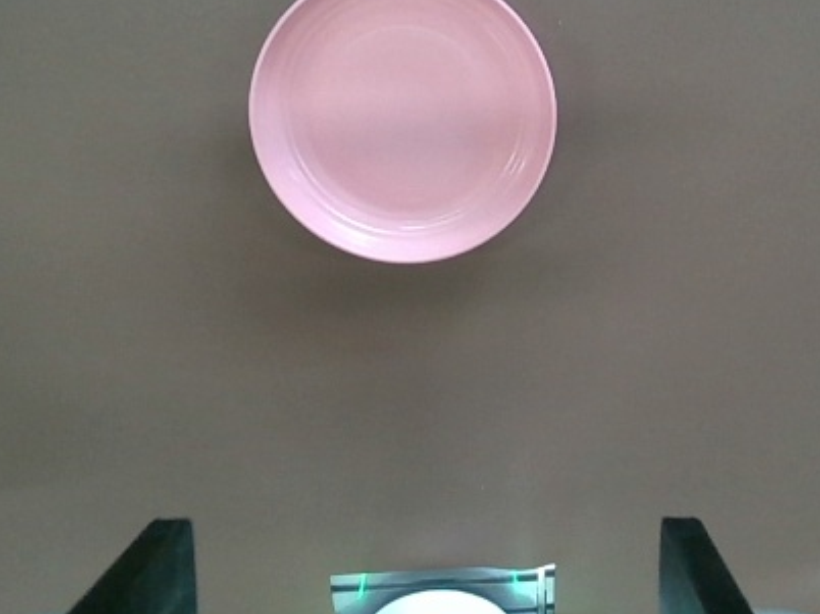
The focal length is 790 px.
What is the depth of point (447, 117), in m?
0.54
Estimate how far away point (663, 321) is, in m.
0.60
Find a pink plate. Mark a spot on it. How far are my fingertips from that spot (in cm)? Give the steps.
Where the fingertips would meet: pixel (430, 536), depth ≈ 16.4 cm
Pink plate: pixel (402, 90), depth ≈ 52.7 cm
Ahead = object depth - fingertip depth = 52.7 - 16.4 = 36.3 cm
Right of the fingertips ≈ -4.1 cm
Down from the fingertips ≈ -16.0 cm
Distance = √(ahead² + right² + down²) = √(36.3² + (-4.1)² + (-16.0)²) = 39.9 cm
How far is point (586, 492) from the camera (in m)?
0.65
